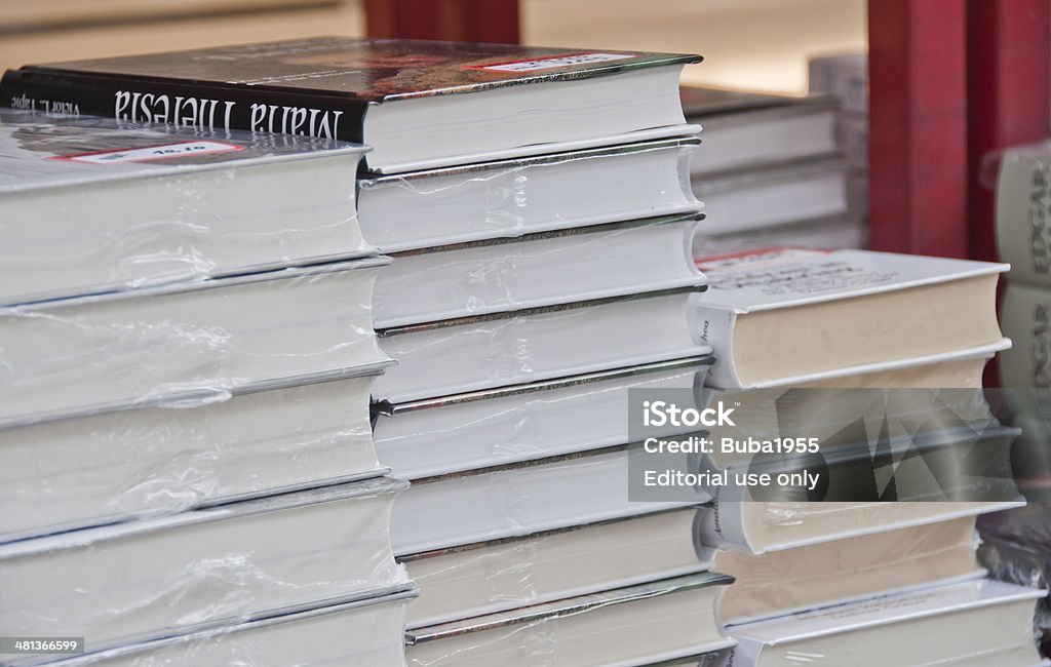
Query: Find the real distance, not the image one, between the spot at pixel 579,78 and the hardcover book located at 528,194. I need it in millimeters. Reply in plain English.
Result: Around 52 mm.
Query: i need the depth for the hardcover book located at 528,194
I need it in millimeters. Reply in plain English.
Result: The hardcover book located at 528,194 sits about 928 mm away.
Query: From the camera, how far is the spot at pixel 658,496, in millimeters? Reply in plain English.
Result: It's about 970 mm away.
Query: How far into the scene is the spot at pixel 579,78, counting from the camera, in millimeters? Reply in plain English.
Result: I'd estimate 920 mm.
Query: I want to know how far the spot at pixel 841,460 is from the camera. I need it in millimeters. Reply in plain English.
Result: Depth: 1003 mm.
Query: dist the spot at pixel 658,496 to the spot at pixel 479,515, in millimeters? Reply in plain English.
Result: I'd say 80 mm.
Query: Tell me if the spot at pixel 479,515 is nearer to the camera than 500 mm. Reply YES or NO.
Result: NO
